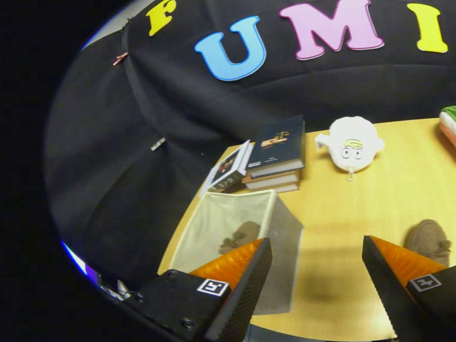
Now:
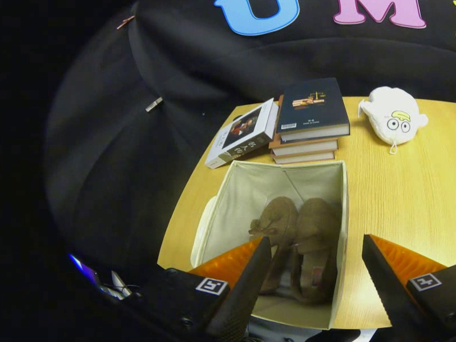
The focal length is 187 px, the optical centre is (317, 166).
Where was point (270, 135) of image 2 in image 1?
[243, 172]
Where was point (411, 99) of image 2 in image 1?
[370, 124]
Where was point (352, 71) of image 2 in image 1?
[323, 103]
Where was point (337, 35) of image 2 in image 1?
[302, 71]
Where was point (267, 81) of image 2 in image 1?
[251, 122]
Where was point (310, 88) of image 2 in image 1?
[278, 129]
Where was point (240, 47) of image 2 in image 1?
[224, 92]
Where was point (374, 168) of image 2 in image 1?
[333, 195]
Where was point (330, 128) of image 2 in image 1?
[286, 163]
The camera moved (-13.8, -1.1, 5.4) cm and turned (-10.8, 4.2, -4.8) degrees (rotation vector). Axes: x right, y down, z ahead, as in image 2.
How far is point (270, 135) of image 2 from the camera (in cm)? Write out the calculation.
Match in image 1: (243, 172)
Lens distortion: too large to triangulate
Estimated depth ≈ 45.0 cm
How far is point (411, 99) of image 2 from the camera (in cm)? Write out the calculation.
Match in image 1: (370, 124)
Lens distortion: too large to triangulate
Estimated depth ≈ 45.1 cm
